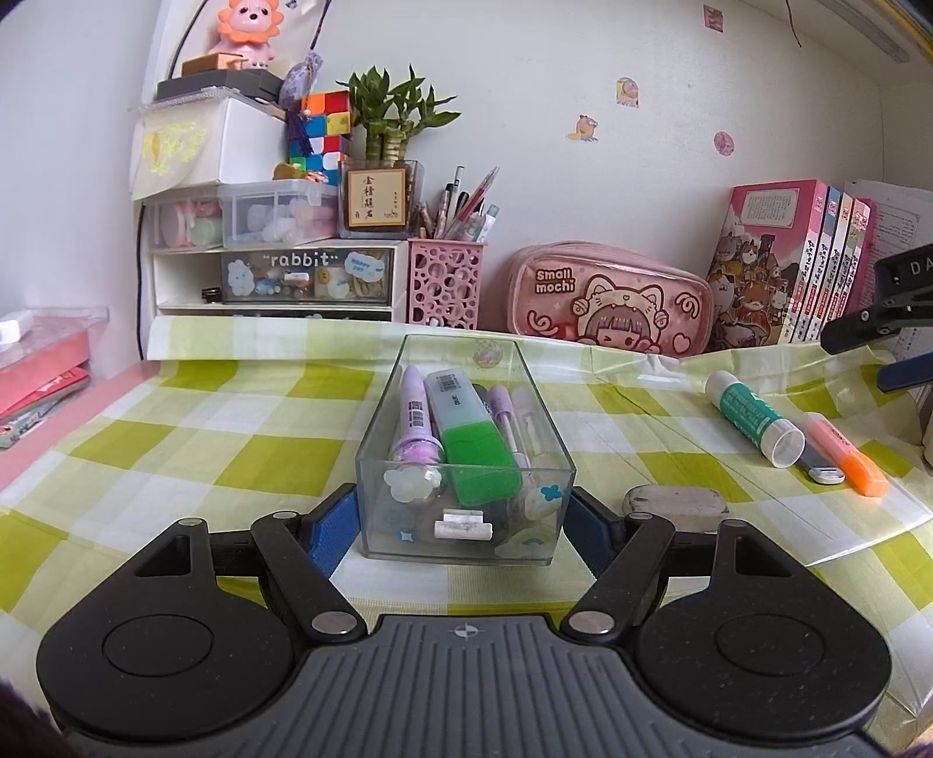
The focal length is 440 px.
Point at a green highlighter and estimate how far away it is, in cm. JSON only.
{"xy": [471, 441], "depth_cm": 16.9}
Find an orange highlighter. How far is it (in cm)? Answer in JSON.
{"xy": [834, 443], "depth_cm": 24.4}
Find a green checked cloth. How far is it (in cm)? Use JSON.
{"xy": [251, 422], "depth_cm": 24.4}
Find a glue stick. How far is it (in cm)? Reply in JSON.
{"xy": [779, 441], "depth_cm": 22.5}
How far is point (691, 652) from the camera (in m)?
0.049
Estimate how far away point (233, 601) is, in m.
0.061
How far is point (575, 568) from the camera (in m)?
0.156
